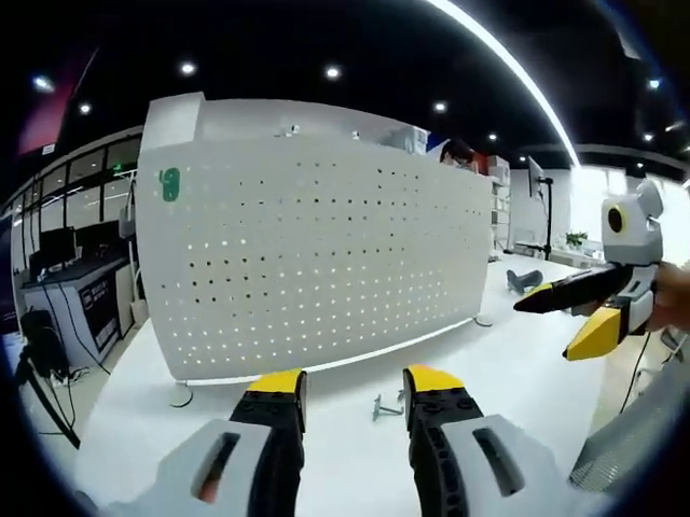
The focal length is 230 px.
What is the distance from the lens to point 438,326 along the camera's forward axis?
0.480 meters

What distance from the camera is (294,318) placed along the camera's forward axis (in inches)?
13.06

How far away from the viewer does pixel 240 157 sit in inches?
9.93

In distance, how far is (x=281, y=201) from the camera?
29.0 centimetres

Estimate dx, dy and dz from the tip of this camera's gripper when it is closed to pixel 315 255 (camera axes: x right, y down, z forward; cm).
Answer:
(-4.8, -6.2, 20.1)

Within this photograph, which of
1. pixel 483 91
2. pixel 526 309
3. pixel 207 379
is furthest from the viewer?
pixel 483 91

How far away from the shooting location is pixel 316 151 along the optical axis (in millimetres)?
293

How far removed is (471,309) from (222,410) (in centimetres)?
58.9

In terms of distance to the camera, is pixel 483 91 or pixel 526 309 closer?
pixel 526 309

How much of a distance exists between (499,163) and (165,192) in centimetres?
552.7

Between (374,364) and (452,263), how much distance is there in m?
0.262

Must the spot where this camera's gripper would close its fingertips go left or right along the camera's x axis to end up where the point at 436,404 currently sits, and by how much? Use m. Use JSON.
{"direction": "right", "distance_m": 0.033}

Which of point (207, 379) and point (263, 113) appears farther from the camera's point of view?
point (263, 113)

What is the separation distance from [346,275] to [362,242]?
5.6cm

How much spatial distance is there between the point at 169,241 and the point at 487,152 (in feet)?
17.659

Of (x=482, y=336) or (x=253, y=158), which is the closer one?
(x=253, y=158)

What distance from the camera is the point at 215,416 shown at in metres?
0.226

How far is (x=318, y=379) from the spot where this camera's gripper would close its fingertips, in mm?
264

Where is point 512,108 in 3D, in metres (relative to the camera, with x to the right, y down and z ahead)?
(2.579, -2.470, 2.269)

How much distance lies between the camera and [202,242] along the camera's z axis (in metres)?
0.254

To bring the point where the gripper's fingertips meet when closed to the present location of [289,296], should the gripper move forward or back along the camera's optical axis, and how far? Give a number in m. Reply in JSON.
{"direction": "forward", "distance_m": 0.198}

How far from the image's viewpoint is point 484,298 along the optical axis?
0.680m

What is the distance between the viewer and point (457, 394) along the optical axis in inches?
2.72

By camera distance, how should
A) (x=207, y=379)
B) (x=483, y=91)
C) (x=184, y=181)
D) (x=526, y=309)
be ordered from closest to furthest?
(x=526, y=309) → (x=184, y=181) → (x=207, y=379) → (x=483, y=91)

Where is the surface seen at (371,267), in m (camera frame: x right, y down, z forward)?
(0.034, 0.007, 0.369)

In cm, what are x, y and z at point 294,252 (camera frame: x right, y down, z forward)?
(-7.7, -1.5, 31.2)

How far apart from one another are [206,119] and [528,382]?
10.768 feet
